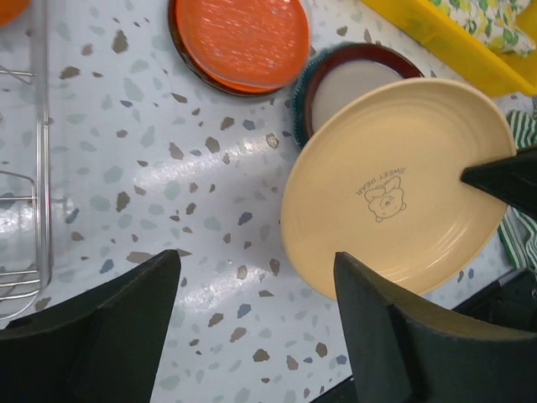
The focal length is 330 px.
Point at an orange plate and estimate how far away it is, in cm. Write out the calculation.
Pixel: (232, 41)
Edges: (185, 45), (309, 45)
Apparent span = 309 − 185 = 124 px
True span ≈ 14.1 cm
Distance from the camera = focal length × true span ÷ apparent span = 330 × 14.1 ÷ 124 = 37.5 cm
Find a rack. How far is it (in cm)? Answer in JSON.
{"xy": [21, 285], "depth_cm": 29.3}
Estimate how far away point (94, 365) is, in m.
0.07
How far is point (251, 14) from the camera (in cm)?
36.4
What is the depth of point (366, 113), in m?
0.23
